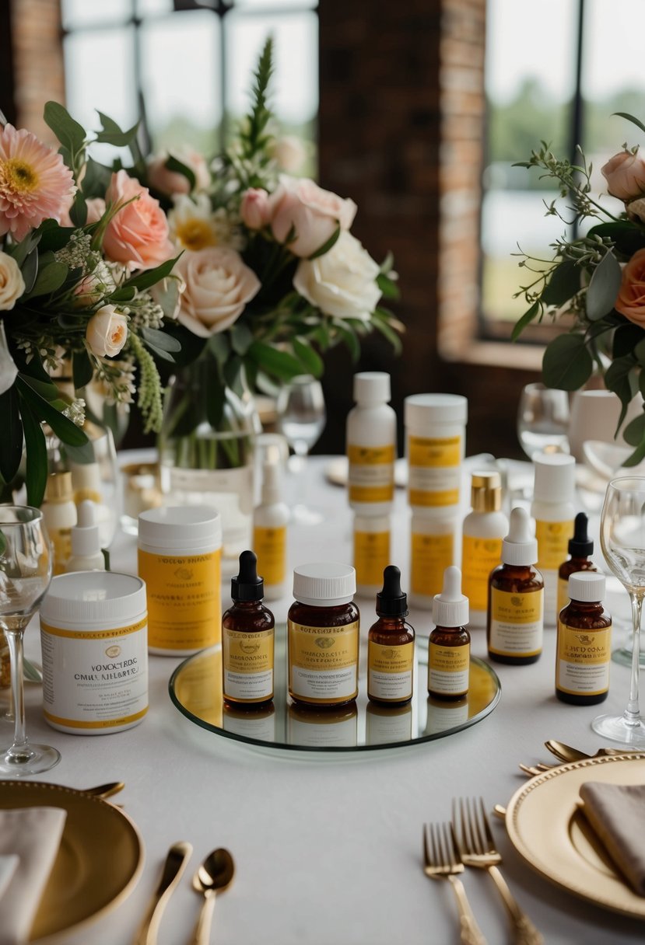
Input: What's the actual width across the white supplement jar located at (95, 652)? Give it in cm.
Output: Approx. 6.7 cm
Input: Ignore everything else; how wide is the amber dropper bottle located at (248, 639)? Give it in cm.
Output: Approx. 3.3 cm
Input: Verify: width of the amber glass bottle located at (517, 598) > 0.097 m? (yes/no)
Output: No
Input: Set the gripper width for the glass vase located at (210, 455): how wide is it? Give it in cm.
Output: Approx. 8.1 cm
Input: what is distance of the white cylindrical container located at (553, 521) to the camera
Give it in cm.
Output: Approx. 125.8 cm
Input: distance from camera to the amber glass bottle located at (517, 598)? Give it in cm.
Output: Approx. 116.4 cm
